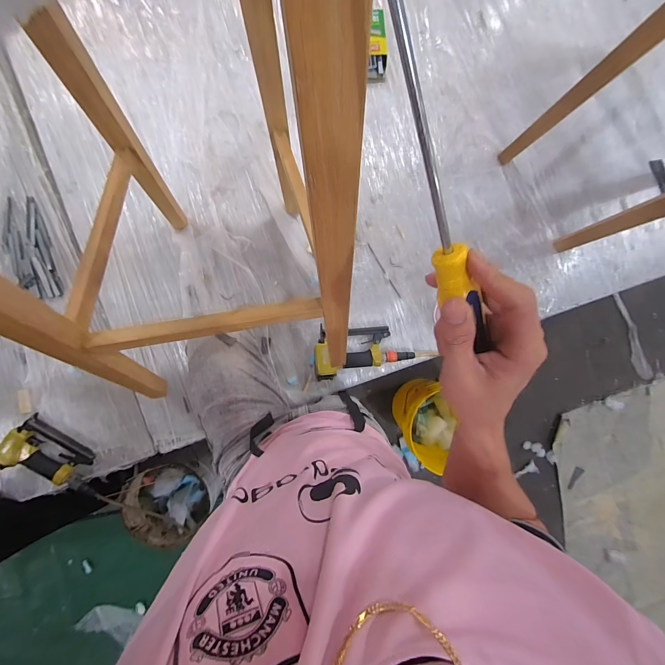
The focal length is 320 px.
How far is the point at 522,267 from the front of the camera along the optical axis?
0.859 meters

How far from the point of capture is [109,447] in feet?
2.642

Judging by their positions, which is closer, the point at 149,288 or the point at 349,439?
the point at 349,439

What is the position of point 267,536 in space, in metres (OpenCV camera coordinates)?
(-0.050, 0.158, 0.249)

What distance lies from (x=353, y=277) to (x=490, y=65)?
67.5cm

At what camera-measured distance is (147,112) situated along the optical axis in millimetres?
789

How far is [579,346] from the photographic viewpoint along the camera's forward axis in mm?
1514

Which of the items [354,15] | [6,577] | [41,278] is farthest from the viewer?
[6,577]

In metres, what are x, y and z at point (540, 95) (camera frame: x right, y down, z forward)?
(0.555, -0.634, 0.857)

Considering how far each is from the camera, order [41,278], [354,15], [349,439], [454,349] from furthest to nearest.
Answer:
1. [41,278]
2. [349,439]
3. [454,349]
4. [354,15]

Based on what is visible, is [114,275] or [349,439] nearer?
[349,439]

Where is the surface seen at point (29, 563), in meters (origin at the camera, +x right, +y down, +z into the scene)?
(-1.260, 0.961, 1.335)

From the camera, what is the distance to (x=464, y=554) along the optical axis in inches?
8.76

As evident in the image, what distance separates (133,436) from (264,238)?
0.602 meters

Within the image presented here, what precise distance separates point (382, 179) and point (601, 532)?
1.887 metres

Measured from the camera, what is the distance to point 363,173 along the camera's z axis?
2.707ft

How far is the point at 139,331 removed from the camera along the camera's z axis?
1.364ft

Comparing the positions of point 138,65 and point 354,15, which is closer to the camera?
point 354,15

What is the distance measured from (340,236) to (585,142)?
3.227 feet

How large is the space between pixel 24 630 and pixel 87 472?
3.867 ft

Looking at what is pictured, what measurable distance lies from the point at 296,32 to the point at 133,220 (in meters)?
0.798

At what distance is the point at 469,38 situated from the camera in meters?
0.827

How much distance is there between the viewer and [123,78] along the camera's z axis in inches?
30.98
